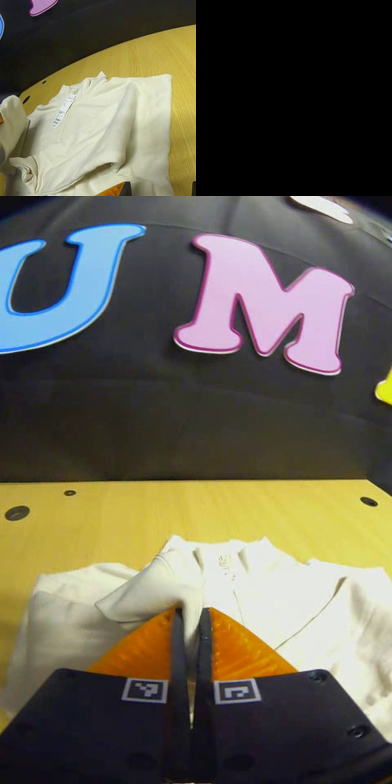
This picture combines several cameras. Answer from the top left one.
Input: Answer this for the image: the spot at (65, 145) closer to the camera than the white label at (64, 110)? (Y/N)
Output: Y.
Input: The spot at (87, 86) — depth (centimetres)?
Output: 46.4 cm.
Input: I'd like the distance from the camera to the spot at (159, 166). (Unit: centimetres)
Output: 18.0 cm.
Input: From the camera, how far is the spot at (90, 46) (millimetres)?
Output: 660 mm.
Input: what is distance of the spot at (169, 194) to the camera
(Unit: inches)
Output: 5.7 in.
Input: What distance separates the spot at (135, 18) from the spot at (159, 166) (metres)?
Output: 0.589 m.
